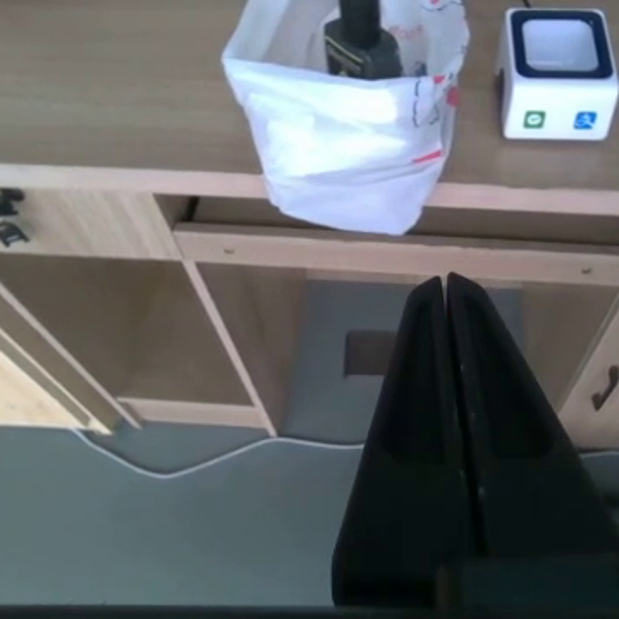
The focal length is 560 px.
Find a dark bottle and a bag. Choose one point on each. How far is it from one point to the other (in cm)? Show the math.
Dark bottle: pixel (363, 49), depth ≈ 45.2 cm
Bag: pixel (351, 136), depth ≈ 42.5 cm
Gap across the image ≈ 8.1 cm
Depth gap = 45.2 − 42.5 = 2.7 cm
Distance = √(gap across the image² + depth gap²) = √(8.1² + 2.7²) = 8.5 cm
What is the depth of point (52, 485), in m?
1.08
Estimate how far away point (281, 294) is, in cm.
106.6
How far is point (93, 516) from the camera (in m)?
1.04
